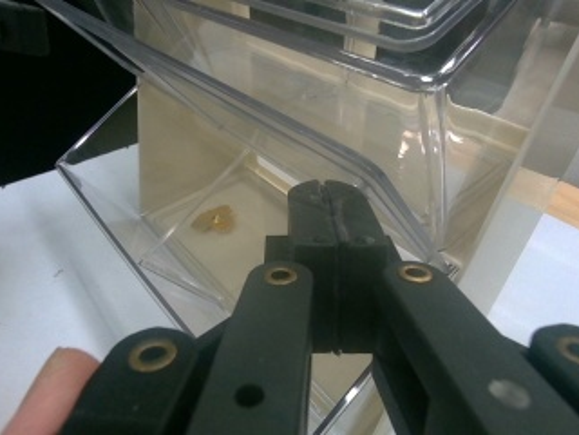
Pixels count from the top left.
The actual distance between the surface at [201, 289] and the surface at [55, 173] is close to 231 millimeters.
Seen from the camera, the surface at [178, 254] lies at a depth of 315 millimeters.
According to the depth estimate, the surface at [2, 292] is 287 millimeters from the camera.
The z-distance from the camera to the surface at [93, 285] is 293 millimeters.
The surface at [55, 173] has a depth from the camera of 403 millimeters.
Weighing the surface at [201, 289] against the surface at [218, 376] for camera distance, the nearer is the surface at [218, 376].
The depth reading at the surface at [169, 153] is 335 millimeters.
